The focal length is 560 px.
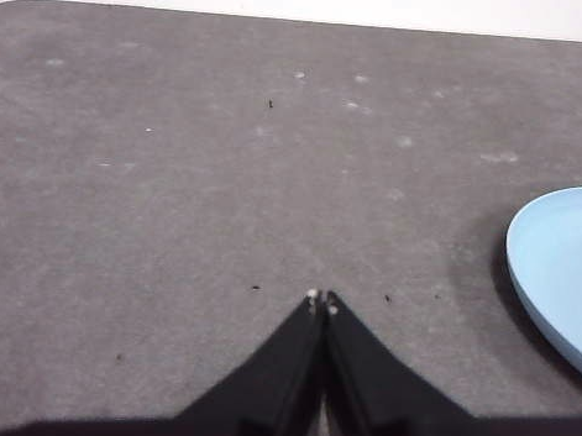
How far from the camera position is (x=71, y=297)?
0.977 ft

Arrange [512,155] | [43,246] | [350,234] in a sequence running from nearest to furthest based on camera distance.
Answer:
[43,246], [350,234], [512,155]

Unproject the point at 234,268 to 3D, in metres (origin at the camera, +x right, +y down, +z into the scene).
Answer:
(-0.032, 0.029, 0.324)

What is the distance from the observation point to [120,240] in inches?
13.32

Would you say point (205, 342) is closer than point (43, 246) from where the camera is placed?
Yes

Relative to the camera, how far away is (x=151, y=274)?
1.035ft

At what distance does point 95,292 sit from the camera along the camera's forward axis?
0.302 metres

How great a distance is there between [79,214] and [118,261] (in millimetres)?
55

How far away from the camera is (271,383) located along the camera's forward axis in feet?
0.294

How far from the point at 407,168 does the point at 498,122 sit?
14.1 cm

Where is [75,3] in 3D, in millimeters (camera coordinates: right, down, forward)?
(-270, -272, 718)

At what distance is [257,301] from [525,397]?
140 millimetres

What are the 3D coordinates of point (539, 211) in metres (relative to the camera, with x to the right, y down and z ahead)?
(0.159, -0.004, 0.351)

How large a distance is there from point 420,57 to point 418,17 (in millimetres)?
111

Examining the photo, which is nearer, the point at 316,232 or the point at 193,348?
the point at 193,348

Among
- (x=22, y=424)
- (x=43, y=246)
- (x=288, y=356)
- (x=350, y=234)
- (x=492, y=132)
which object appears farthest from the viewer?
(x=492, y=132)

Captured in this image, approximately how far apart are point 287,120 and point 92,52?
23.7 centimetres

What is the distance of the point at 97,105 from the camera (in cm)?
48.2

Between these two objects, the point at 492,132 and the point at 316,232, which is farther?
the point at 492,132

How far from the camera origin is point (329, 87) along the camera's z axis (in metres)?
0.555

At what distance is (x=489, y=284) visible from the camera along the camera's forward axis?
32.6 centimetres

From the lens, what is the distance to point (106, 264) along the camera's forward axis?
32.0cm

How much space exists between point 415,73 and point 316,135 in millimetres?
201
